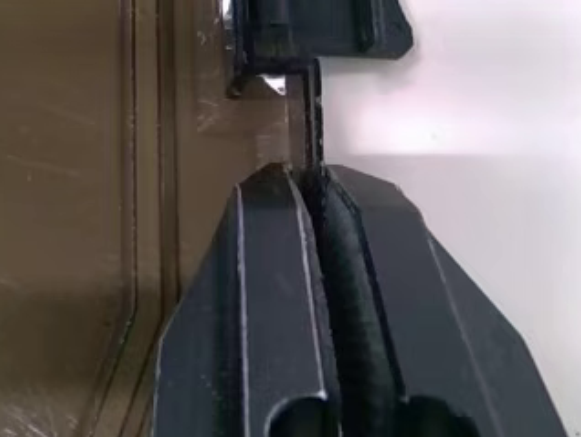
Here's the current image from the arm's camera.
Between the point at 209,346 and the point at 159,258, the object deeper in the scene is the point at 159,258.
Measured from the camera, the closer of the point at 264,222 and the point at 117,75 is the point at 264,222.
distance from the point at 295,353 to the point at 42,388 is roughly 4.5 cm
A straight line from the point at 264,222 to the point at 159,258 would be 2.6 cm long.
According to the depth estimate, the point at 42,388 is 9.4 cm from the camera.
